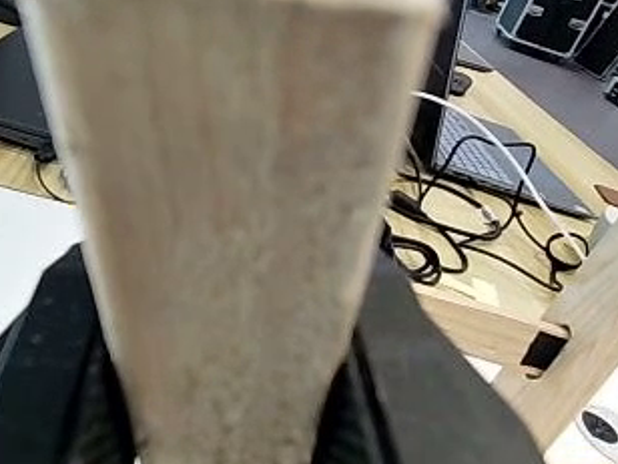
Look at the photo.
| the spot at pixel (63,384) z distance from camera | 58 millimetres |
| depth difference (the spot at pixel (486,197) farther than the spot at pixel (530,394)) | 556 millimetres |
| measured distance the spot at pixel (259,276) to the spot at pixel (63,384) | 23 millimetres |
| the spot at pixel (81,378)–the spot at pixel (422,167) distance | 829 millimetres |
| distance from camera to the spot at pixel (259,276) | 57 millimetres |
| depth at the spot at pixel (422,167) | 862 millimetres |
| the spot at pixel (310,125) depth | 51 millimetres |
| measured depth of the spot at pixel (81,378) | 59 millimetres |
